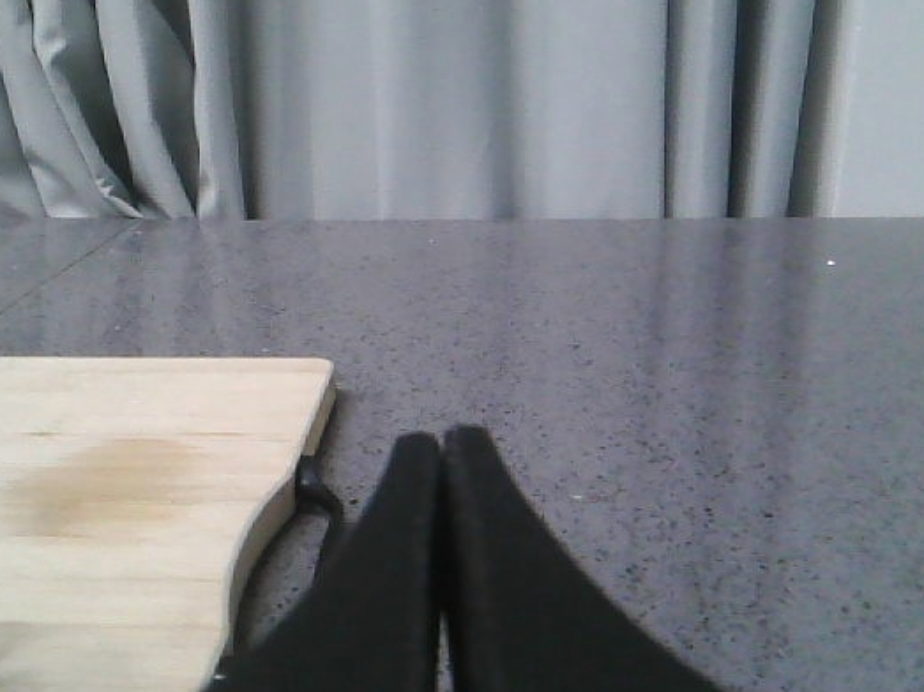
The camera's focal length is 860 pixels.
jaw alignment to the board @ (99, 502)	left: 11 centimeters / down: 11 centimeters
